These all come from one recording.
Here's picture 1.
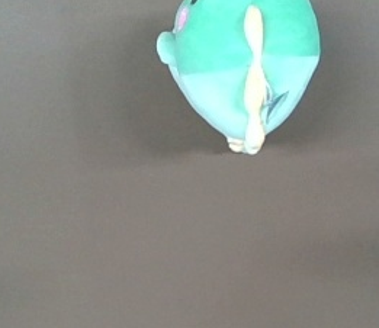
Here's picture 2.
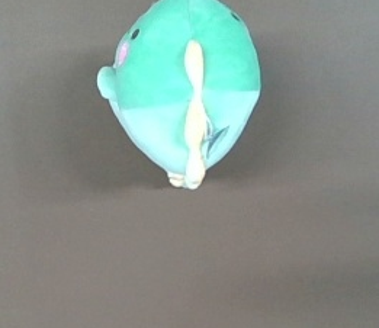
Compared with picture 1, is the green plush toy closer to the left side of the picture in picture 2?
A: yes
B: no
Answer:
A
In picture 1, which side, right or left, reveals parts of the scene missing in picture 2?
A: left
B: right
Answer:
A
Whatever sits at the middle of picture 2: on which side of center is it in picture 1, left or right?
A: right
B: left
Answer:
A
